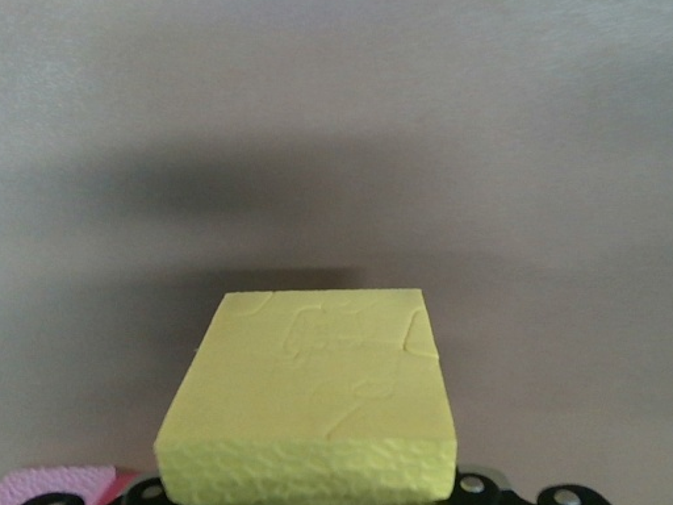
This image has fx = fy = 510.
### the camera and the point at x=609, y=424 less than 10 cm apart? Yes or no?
No

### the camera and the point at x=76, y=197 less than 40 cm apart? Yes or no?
Yes

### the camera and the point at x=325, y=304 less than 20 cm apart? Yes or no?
Yes

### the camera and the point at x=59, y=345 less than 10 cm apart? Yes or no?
No

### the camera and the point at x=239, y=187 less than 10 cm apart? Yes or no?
No

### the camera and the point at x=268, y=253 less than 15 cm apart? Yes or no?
No

